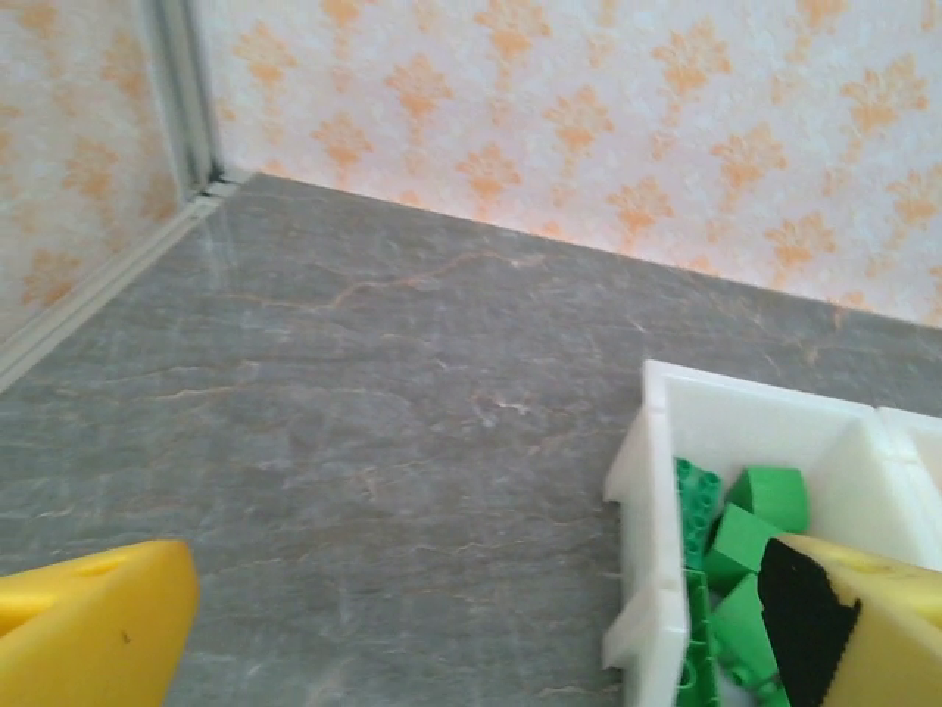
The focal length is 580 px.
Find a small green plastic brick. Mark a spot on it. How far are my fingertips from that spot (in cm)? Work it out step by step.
Where the fingertips would meet: at (471, 569), depth ≈ 9.4 cm
Small green plastic brick: at (770, 492), depth ≈ 31.0 cm
Forward = object depth − fingertip depth = 31.0 − 9.4 = 21.6 cm
Right of the fingertips ≈ 16.4 cm
Down from the fingertips ≈ 3.9 cm
Straight-line distance = √(forward² + right² + down²) = √(21.6² + 16.4² + 3.9²) = 27.4 cm
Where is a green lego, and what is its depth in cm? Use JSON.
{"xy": [698, 486], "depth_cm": 31.7}
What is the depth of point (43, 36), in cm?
39.9
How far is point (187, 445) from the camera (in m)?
0.32
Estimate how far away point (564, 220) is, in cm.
54.7
